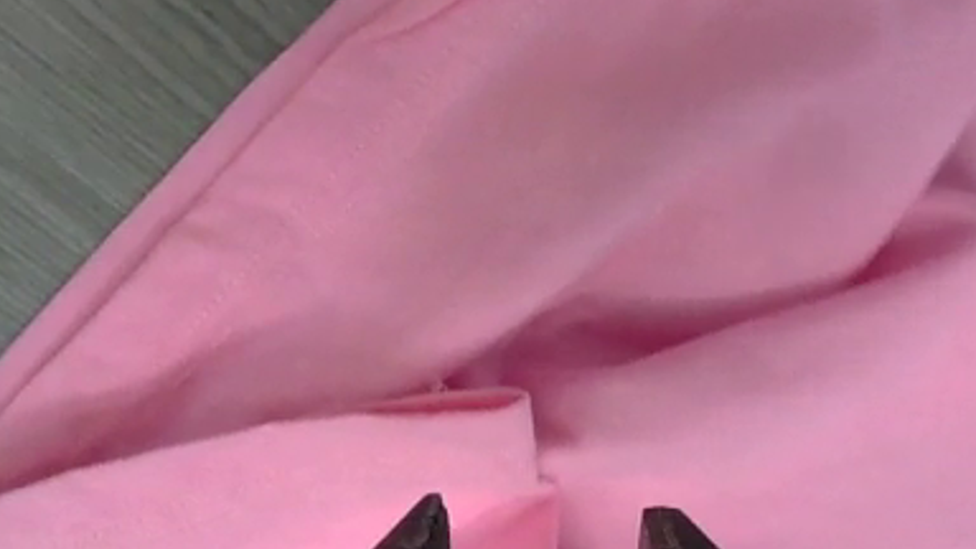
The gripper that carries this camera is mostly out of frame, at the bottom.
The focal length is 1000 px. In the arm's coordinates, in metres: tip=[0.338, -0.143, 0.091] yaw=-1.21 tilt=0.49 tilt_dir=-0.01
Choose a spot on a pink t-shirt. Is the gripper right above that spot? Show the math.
Pink t-shirt: pixel (773, 308)
Where the gripper would land: (503, 404)
Offset right in the picture ≈ 0.057 m
Offset up in the picture ≈ 0.013 m
Picture right, in the arm's axes = (cos(yaw), sin(yaw)) = (cos(-1.21), sin(-1.21)) = (0.353, -0.936)
Picture up, in the arm's axes = (-sin(yaw), cos(yaw)) = (0.936, 0.353)
Move = offset right * picture right + offset up * picture up = 0.057 * (0.353, -0.936) + 0.013 * (0.936, 0.353) = (0.032, -0.049) m
New position = tip + move = (0.338, -0.143) + (0.032, -0.049) = (0.370, -0.192) m
Distance to move = sqrt(0.032^2 + (-0.049)^2) = 0.059 m
Lined up (within 0.02 m)? 0.059 >= 0.02, so no
